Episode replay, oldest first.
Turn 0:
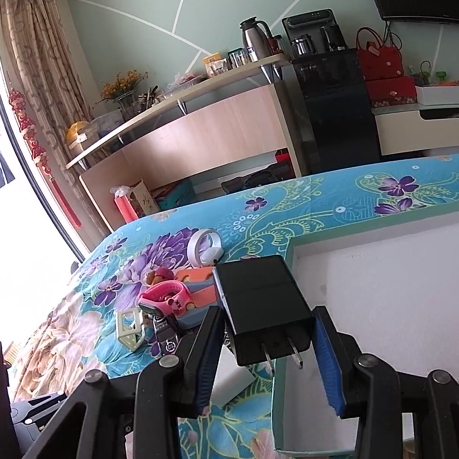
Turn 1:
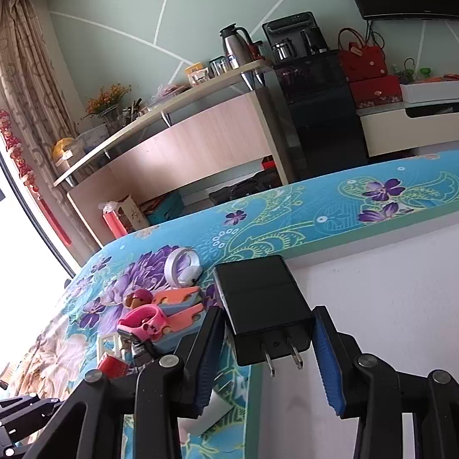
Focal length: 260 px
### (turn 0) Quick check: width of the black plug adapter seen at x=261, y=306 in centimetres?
3.7 centimetres

